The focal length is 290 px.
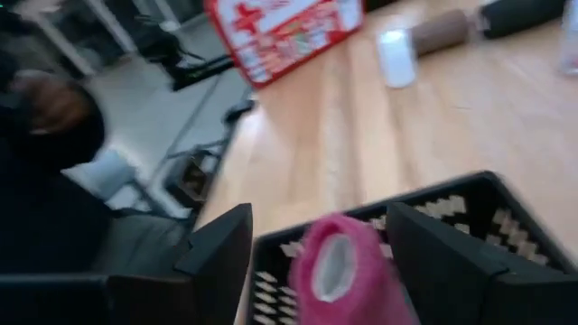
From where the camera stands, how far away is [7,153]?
494mm

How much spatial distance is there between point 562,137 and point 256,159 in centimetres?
29.8

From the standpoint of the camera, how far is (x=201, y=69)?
0.748m

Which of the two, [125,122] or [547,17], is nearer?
[547,17]

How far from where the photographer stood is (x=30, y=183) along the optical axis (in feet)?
1.732

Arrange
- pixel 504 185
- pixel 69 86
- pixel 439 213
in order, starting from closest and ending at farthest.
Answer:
pixel 504 185 → pixel 439 213 → pixel 69 86

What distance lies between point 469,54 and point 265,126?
0.905ft

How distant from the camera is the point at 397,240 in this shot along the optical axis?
0.094 m

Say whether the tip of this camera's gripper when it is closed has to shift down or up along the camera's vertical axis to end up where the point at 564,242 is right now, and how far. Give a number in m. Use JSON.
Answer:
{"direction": "down", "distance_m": 0.027}

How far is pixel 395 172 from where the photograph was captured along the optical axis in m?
0.264

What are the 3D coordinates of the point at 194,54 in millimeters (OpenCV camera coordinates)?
(-251, -290, 763)

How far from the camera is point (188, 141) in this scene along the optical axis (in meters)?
2.690

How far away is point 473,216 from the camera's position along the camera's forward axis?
178 millimetres

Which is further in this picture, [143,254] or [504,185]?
[143,254]

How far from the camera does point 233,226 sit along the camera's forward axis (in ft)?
0.269

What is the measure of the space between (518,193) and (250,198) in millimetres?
240

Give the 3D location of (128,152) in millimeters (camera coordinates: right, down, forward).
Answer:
(-1741, -137, 3124)

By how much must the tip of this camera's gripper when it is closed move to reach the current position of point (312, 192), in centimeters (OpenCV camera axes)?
(1.1, 0.9, 18.2)

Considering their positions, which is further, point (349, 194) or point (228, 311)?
point (349, 194)

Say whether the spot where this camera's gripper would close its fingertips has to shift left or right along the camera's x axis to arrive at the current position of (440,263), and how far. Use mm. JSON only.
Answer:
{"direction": "right", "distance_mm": 27}

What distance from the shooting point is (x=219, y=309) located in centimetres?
7.2

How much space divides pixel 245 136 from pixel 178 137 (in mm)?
2638

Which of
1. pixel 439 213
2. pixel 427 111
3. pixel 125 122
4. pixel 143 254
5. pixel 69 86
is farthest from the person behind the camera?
pixel 125 122

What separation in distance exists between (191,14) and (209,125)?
3086 mm

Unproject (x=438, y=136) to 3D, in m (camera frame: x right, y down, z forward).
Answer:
(0.140, -0.026, 0.273)

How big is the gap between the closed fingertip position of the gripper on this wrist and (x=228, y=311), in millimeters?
46

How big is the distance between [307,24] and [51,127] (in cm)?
44.5
